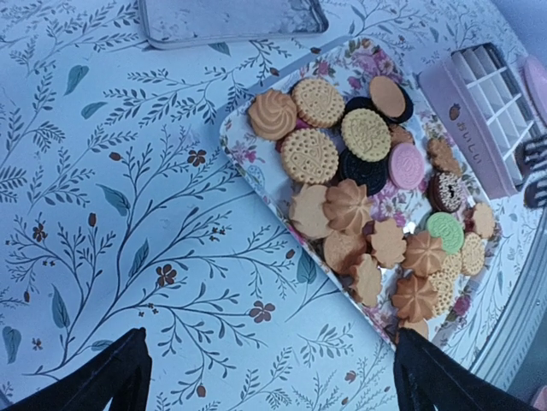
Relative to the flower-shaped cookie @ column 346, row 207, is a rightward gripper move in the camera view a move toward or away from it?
toward
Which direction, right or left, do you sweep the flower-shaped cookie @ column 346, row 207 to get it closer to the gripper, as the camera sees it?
left
